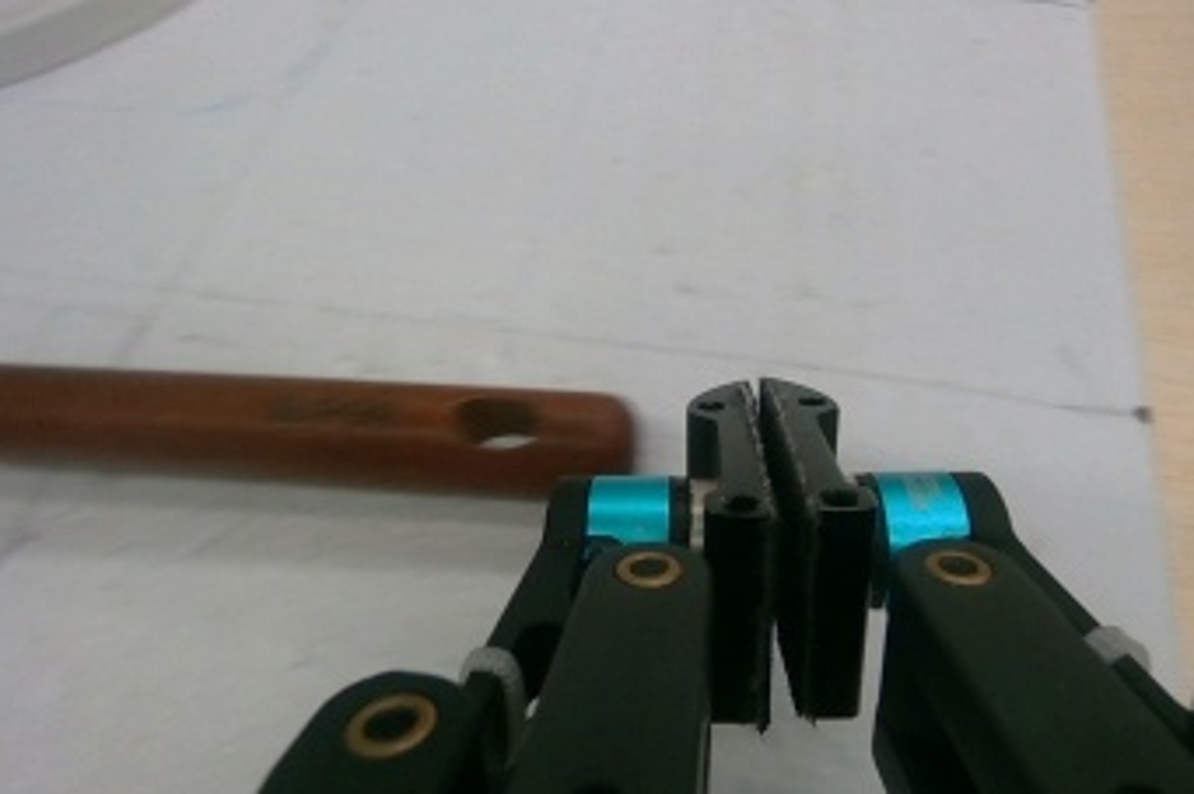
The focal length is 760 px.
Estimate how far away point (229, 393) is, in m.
0.128
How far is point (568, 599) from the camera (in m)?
0.072
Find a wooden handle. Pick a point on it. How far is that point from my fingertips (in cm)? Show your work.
Where the fingertips would meet: pixel (735, 463), depth ~ 11.2 cm
Wooden handle: pixel (264, 428), depth ~ 12.6 cm
Forward = object depth - fingertip depth = 12.6 - 11.2 = 1.4 cm
Right of the fingertips ~ -7.7 cm
Down from the fingertips ~ -0.5 cm
Total distance = sqrt(forward**2 + right**2 + down**2) = sqrt(1.4**2 + (-7.7)**2 + (-0.5)**2) = 7.8 cm
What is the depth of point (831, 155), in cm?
17.2
